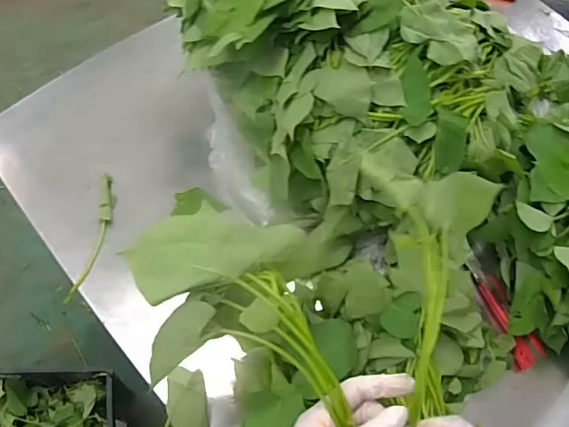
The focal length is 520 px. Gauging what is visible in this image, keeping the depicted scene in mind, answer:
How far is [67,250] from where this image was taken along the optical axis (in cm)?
59.0

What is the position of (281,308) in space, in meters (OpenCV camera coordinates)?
(-0.001, 0.061, 0.333)

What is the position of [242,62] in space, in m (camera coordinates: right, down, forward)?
(-0.043, -0.165, 0.544)

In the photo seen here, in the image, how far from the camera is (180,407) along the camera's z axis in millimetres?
488

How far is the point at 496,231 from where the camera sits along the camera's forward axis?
587 mm

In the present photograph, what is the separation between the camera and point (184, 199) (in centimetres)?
64.2

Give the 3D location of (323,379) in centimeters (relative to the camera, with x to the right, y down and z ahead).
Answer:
(2.7, 10.9, 32.9)

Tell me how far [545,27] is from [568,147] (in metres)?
0.55

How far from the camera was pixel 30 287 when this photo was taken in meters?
1.38

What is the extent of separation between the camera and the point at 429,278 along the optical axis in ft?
1.07

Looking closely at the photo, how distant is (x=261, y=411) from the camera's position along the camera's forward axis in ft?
1.54

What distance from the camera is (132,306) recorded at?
1.869 feet

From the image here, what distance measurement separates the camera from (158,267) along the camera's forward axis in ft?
1.04

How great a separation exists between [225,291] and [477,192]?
0.634 feet
